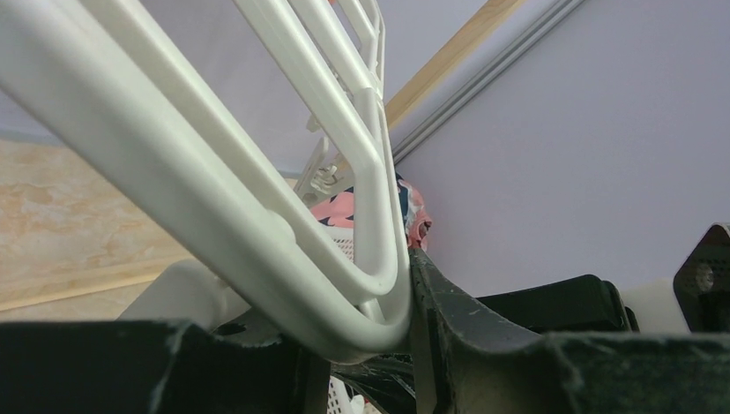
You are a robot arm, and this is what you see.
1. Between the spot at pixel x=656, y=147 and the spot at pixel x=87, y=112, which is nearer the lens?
The spot at pixel x=87, y=112
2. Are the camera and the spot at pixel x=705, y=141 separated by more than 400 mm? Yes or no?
Yes
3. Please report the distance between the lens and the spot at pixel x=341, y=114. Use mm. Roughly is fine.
149 mm
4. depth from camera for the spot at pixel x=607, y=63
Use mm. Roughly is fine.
706 mm
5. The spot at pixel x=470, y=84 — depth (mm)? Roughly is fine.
861 mm
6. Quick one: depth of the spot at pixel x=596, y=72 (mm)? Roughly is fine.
717 mm
